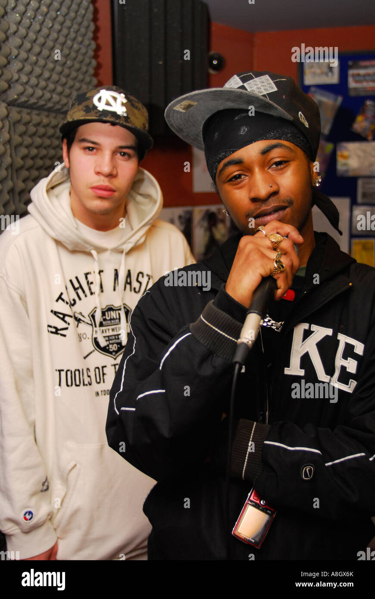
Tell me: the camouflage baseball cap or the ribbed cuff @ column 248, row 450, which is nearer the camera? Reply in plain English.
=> Closer: the ribbed cuff
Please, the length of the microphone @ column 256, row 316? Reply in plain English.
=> It measures roughly 16.5 centimeters.
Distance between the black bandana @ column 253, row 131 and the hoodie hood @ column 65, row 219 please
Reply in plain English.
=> My estimate is 46.9 centimeters.
